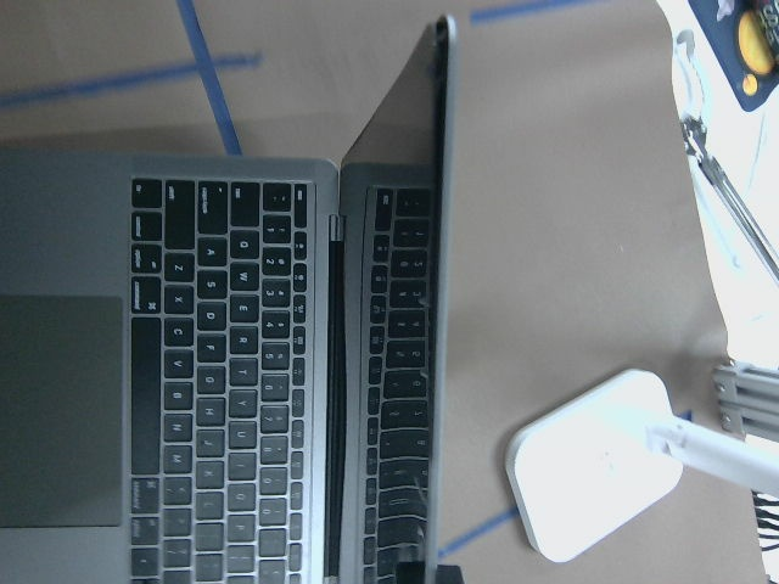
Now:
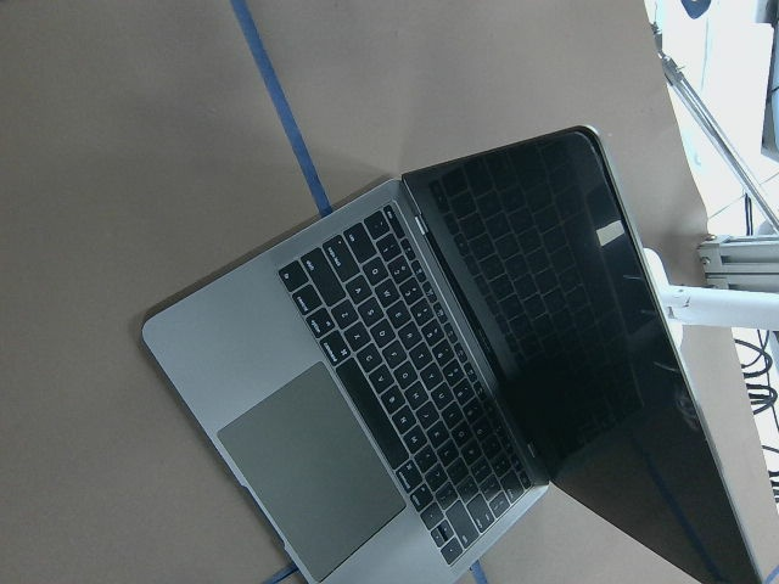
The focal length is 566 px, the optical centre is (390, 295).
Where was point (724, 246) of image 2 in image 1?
[741, 376]
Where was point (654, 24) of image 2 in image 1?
[698, 121]
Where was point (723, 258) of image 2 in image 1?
[739, 389]
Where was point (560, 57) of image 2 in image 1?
[574, 165]
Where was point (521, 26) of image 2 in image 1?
[533, 132]
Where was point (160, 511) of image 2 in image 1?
out of view
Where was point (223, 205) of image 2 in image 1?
hidden
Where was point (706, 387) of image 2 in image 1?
[708, 521]
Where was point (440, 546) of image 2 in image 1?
out of view
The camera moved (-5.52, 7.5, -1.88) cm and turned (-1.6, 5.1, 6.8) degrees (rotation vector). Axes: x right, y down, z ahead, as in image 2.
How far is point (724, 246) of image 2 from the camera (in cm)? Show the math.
In image 1: (741, 376)
Lens distortion: small
Corrected for the turn = (741, 376) rotated by (1.6, -5.1, -6.8) degrees = (680, 319)
Shift in y = 319 − 246 = 73 px
Pixels from centre = 319 − 295 = 24 px
Depth = (focal length × move down − pixels from centre × move ahead) / shift = (566 × 7.5 − 24 × (-1.88)) / 73 = (4245 − (-45.12)) / 73 = 4290.12 / 73 = 58.8 cm
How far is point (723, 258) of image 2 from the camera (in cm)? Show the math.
In image 1: (739, 389)
Lens distortion: small
Corrected for the turn = (739, 389) rotated by (1.6, -5.1, -6.8) degrees = (679, 332)
Shift in y = 332 − 258 = 74 px
Pixels from centre = 332 − 295 = 37 px
Depth = (focal length × move down − pixels from centre × move ahead) / shift = (566 × 7.5 − 37 × (-1.88)) / 74 = (4245 − (-69.56)) / 74 = 4314.56 / 74 = 58.3 cm
